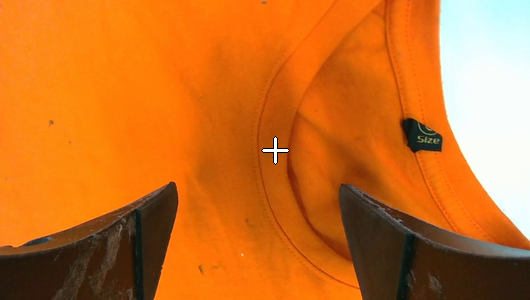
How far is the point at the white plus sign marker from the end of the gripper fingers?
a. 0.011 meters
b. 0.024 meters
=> b
